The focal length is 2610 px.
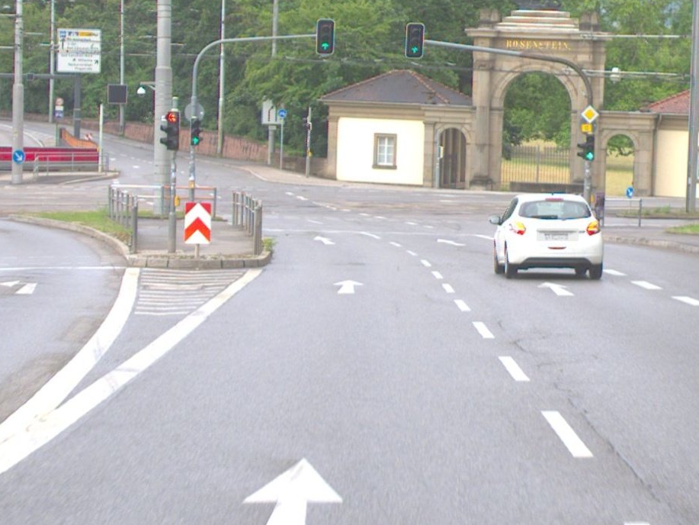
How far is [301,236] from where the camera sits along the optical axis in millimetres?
48608

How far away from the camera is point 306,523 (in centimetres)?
1149

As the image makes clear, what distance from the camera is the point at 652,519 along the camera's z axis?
11.7 m

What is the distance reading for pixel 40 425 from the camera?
52.7ft

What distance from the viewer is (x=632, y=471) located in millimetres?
13785

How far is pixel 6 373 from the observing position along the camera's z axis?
2039 centimetres

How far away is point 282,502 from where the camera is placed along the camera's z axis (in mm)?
12226

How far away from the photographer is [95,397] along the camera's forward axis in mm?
18059

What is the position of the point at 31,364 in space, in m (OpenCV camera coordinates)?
(-2.60, 0.83, 21.48)

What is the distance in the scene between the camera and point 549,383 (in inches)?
758
